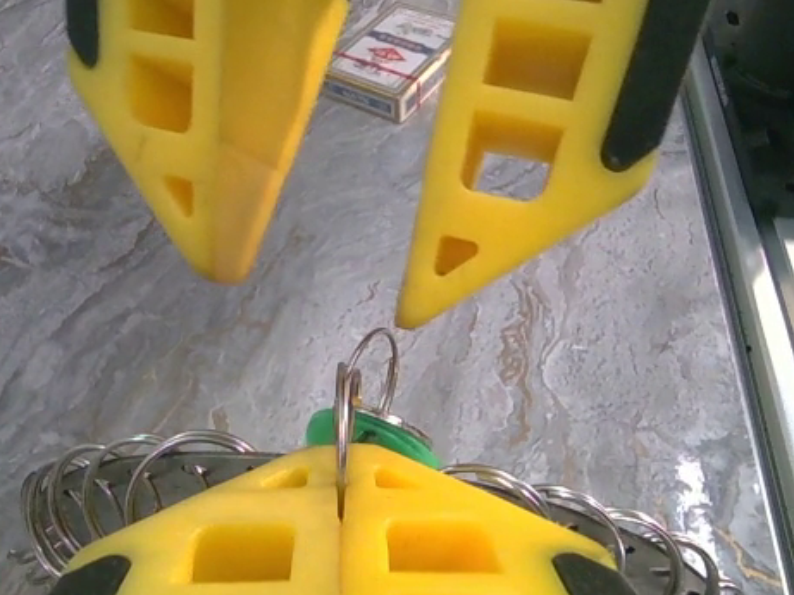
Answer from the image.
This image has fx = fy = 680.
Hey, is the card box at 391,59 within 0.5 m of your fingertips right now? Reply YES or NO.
YES
